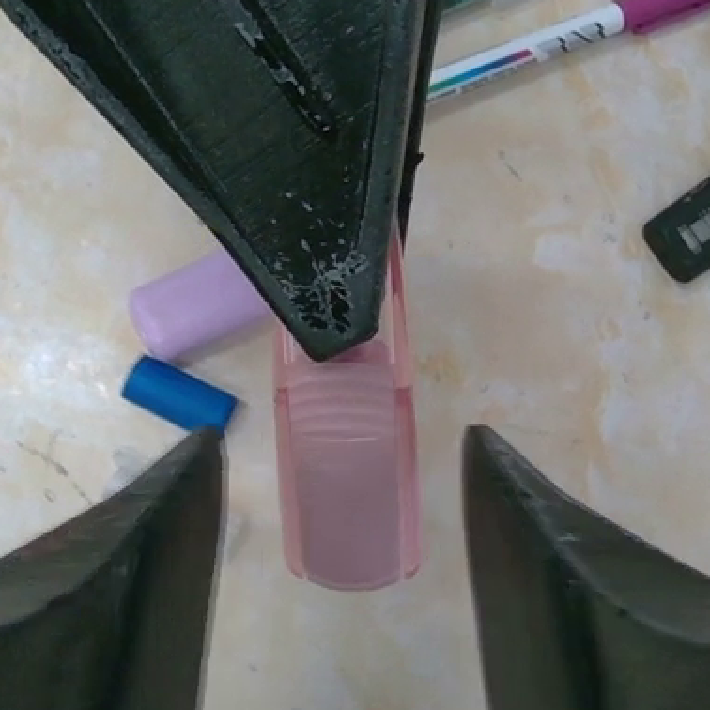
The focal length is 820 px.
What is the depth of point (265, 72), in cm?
11.0
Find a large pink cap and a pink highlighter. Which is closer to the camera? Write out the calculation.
Large pink cap: pixel (198, 305), depth ≈ 23.4 cm
Pink highlighter: pixel (346, 416), depth ≈ 13.9 cm
Comparison: 13.9 < 23.4
Closer: pink highlighter
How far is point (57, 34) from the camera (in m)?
0.106
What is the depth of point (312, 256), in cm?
12.1
